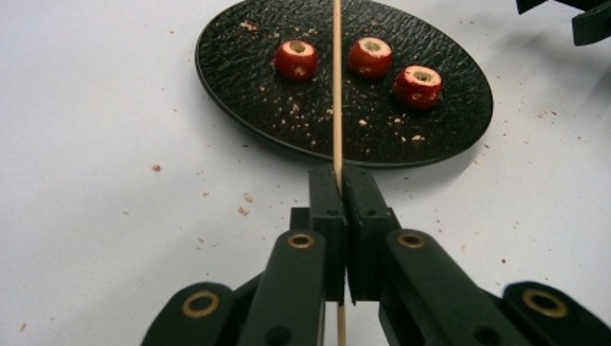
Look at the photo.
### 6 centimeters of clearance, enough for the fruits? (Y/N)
Y.

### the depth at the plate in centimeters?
17.6

